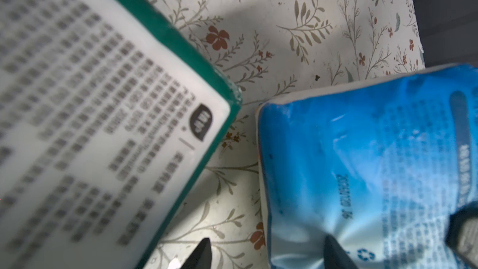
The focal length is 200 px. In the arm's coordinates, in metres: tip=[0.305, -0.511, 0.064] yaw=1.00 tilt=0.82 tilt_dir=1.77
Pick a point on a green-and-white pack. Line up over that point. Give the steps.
Green-and-white pack: pixel (86, 108)
Where the gripper would land: (227, 222)
Error right in the image: about -0.065 m
Error up in the image: about 0.052 m
Image right, in the arm's axes = (cos(yaw), sin(yaw)) = (cos(1.00), sin(1.00)) = (0.540, 0.841)
Image up, in the arm's axes = (-sin(yaw), cos(yaw)) = (-0.841, 0.540)
Move = error right * image right + error up * image up = -0.065 * (0.540, 0.841) + 0.052 * (-0.841, 0.540) = (-0.079, -0.027) m
New position = tip + move = (0.305, -0.511) + (-0.079, -0.027) = (0.226, -0.538) m
Length of the move = sqrt((-0.079)^2 + (-0.027)^2) = 0.083 m
Lined up before moving (within 0.02 m)? 0.083 >= 0.02, so no
